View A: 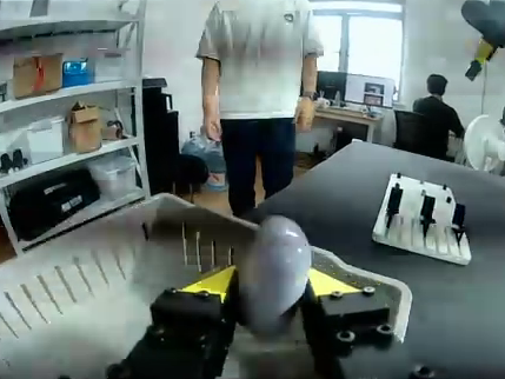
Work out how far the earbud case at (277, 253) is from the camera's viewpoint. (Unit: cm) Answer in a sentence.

The camera is 9.1cm from the earbud case at (277, 253).

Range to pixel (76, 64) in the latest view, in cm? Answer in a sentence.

The camera is 109.8cm from pixel (76, 64) in the latest view.

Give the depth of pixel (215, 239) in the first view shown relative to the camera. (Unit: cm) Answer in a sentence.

Its depth is about 21.9cm.

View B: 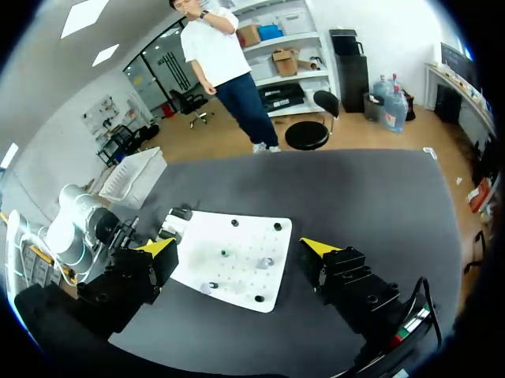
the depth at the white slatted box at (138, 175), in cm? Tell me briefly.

Close to 46.4cm.

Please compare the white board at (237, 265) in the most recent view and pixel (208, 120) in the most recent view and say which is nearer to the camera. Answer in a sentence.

The nearer one is the white board at (237, 265) in the most recent view.

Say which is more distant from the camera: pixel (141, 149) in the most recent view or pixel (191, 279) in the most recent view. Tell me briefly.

Farther: pixel (141, 149) in the most recent view

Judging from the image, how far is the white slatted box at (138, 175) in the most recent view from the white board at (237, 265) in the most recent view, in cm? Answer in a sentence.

It comes to 42.5cm.

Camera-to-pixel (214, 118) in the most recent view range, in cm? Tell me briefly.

About 278.5cm from the camera.

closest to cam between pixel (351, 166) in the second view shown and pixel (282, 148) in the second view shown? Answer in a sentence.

It looks like pixel (351, 166) in the second view shown is nearer.

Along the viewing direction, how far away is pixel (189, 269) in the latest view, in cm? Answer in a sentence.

The camera is 27.1cm from pixel (189, 269) in the latest view.

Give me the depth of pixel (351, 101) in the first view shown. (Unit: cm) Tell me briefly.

254.5cm from the camera.

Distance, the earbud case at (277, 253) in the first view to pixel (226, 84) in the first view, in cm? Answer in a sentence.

The distance is about 98.3cm.

